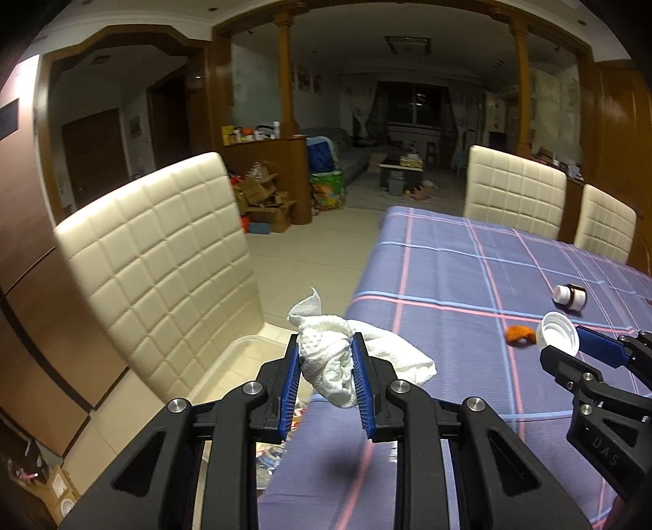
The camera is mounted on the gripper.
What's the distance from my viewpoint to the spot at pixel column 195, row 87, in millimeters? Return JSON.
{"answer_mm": 1720}
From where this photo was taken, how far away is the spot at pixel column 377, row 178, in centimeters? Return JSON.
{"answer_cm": 387.0}
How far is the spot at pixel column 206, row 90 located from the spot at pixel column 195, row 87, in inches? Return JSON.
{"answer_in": 6.8}
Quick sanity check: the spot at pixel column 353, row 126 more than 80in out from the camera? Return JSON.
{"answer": true}
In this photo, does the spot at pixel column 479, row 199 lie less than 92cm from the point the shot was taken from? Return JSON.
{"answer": true}
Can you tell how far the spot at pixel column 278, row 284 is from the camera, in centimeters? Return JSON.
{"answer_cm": 166.2}
